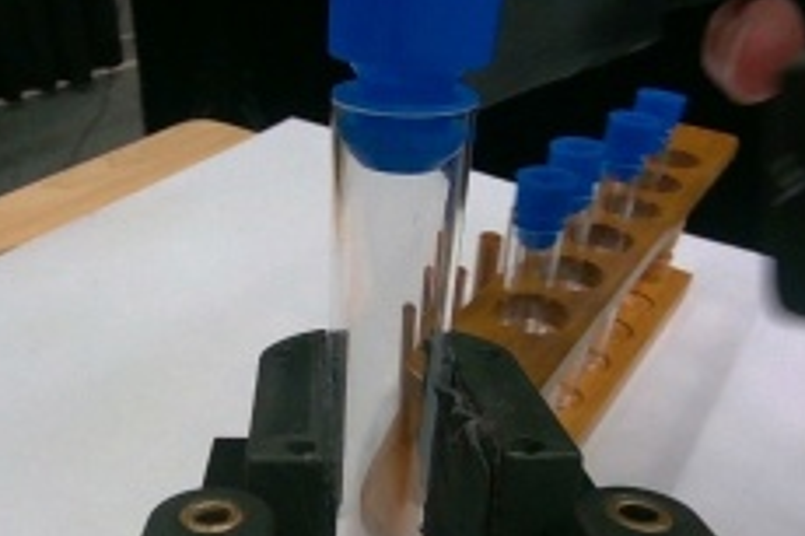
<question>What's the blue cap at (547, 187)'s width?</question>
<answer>about 1.5 cm</answer>
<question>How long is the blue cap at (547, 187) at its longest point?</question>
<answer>about 2.2 cm</answer>
